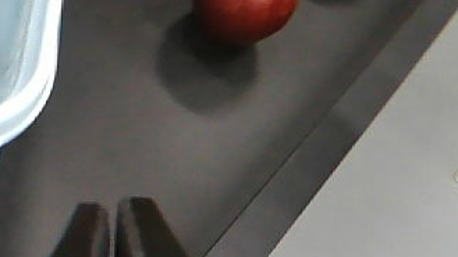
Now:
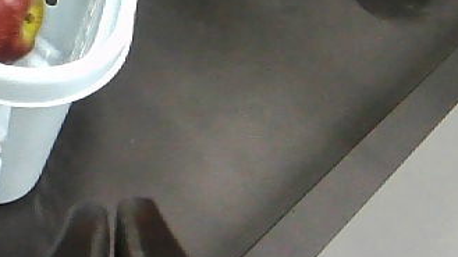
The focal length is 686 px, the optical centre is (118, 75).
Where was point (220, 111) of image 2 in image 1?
[162, 112]
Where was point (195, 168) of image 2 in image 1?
[139, 172]
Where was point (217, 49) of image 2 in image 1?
[158, 49]
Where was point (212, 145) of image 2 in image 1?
[155, 147]
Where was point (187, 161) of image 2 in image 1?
[131, 166]
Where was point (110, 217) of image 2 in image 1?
on the gripper
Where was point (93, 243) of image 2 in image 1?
on the gripper
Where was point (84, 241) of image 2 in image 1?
on the gripper
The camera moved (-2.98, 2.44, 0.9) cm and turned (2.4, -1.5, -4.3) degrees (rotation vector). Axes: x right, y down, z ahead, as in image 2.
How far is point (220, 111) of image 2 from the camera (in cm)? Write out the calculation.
Match in image 1: (162, 112)
Lens distortion: small
With the camera's turn undone = (162, 112) rotated by (-2.4, 1.5, 4.3) degrees = (176, 145)
Parallax in x = 176 - 220 = -44 px
Pixels from centre = 176 - 118 = 58 px
Depth = (focal length · move right - pixels from centre · move ahead) / parallax = (686 · (-2.98) - 58 · 0.9) / (-44) = (-2044.28 - 52.2) / (-44) = -2096.48 / (-44) = 47.6 cm
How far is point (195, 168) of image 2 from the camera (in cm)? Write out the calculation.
Match in image 1: (139, 172)
Lens distortion: small
With the camera's turn undone = (139, 172) rotated by (-2.4, 1.5, 4.3) degrees = (149, 204)
Parallax in x = 149 - 195 = -46 px
Pixels from centre = 149 - 118 = 31 px
Depth = (focal length · move right - pixels from centre · move ahead) / parallax = (686 · (-2.98) - 31 · 0.9) / (-46) = (-2044.28 - 27.9) / (-46) = -2072.18 / (-46) = 45.0 cm
